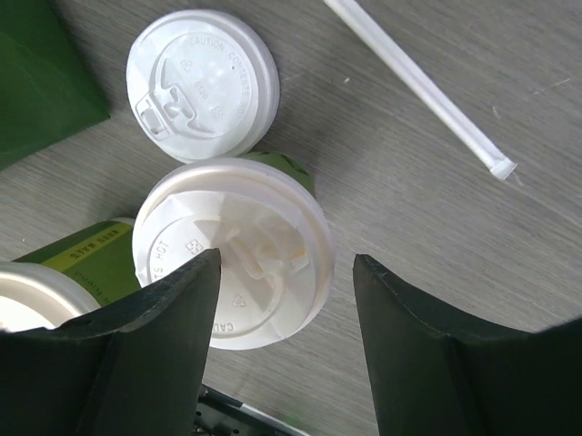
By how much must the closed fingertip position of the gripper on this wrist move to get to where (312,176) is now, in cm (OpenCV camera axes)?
(1.7, -4.7, 10.0)

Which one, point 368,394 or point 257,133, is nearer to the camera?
point 257,133

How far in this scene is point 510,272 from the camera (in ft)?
0.856

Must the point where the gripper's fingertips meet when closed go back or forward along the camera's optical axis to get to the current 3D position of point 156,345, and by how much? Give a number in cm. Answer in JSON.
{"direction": "back", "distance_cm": 7.1}

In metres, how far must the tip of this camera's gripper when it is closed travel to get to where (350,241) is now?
0.124

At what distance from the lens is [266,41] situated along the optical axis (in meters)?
0.221

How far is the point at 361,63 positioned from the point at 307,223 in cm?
13.2

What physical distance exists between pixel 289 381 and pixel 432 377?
0.282 metres

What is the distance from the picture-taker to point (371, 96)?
226mm

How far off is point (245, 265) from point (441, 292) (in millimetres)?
189

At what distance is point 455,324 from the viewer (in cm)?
7.3

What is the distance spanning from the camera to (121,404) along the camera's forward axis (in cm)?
6.7

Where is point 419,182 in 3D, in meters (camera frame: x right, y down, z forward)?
(0.087, -0.024, 0.243)

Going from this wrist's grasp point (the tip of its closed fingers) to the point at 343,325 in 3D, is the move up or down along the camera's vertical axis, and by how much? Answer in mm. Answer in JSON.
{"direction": "down", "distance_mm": 71}

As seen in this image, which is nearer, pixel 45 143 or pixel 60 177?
pixel 45 143

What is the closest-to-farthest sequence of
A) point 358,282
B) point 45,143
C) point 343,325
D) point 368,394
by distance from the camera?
point 358,282, point 45,143, point 343,325, point 368,394

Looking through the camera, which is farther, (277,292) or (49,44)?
(49,44)

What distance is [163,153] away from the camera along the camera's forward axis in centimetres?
25.4

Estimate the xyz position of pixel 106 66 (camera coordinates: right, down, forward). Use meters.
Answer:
(-0.124, -0.101, 0.236)

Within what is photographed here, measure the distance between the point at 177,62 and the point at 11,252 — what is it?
0.758 feet

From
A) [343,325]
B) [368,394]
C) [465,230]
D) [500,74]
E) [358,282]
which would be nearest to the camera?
[358,282]

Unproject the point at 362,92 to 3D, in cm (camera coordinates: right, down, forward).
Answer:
(4.4, -8.0, 22.6)

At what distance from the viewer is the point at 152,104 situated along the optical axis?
212mm

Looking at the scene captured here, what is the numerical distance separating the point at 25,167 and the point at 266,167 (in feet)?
0.767

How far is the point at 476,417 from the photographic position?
5.6cm

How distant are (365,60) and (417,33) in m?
0.034

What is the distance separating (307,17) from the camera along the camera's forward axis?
213 millimetres
